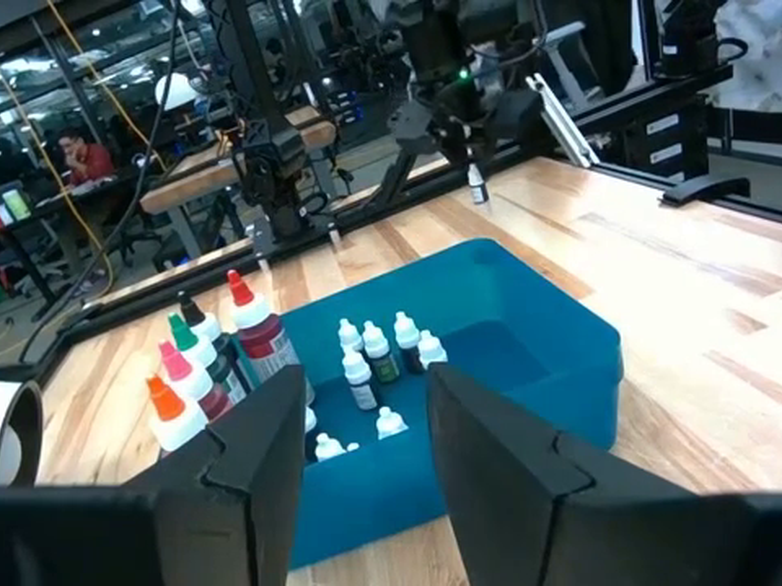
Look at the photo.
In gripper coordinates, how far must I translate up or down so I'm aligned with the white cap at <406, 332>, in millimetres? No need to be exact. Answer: down: 103 mm
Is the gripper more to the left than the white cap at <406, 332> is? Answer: yes
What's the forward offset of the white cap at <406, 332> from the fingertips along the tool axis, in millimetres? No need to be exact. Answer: 265 mm
